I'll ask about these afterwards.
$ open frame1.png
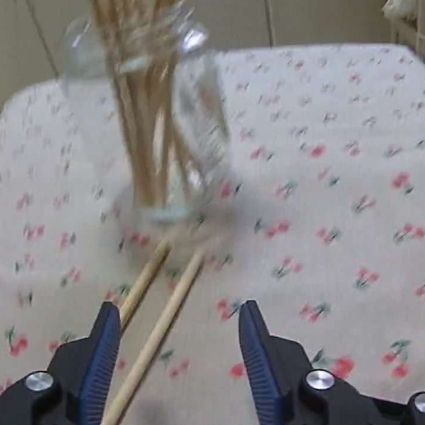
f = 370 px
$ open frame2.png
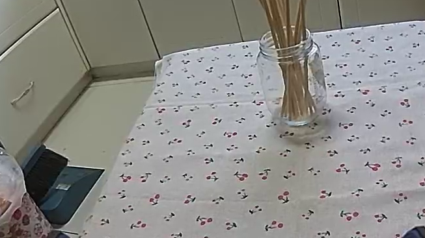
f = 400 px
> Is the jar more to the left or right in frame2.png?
right
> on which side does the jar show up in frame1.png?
left
